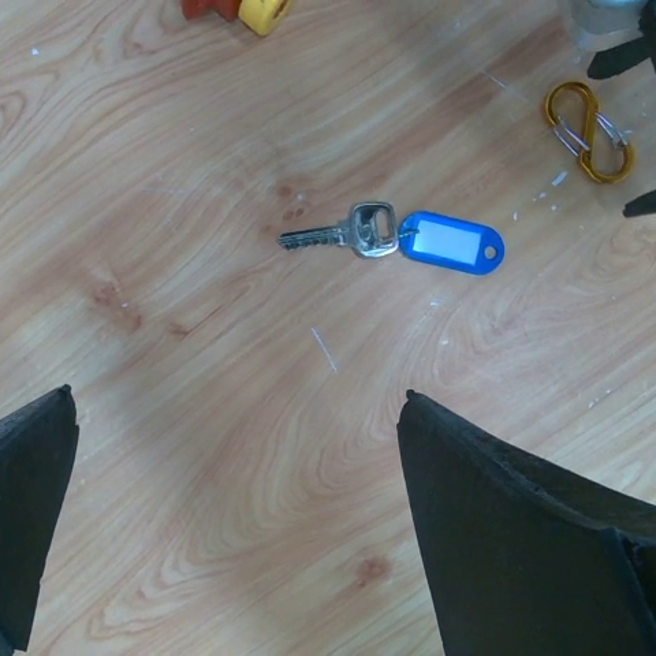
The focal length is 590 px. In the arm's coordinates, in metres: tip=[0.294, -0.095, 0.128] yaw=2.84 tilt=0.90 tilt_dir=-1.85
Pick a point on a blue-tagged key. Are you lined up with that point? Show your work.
Blue-tagged key: at (447, 242)
Spot straight below the gripper: (243, 373)
Gap right in the picture ≈ 0.091 m
Gap up in the picture ≈ 0.061 m
Picture right, in the arm's axes = (cos(yaw), sin(yaw)) = (cos(2.84), sin(2.84)) = (-0.955, 0.297)
Picture up, in the arm's axes = (-sin(yaw), cos(yaw)) = (-0.297, -0.955)
Move = gap right × picture right + gap up × picture up = 0.091 × (-0.955, 0.297) + 0.061 × (-0.297, -0.955) = (-0.105, -0.031) m
Goal = tip + move = (0.294, -0.095) + (-0.105, -0.031) = (0.189, -0.126) m
Length of the move = √((-0.105)² + (-0.031)²) = 0.109 m
Lined up (within 0.02 m)? 0.109 ≥ 0.02, so no
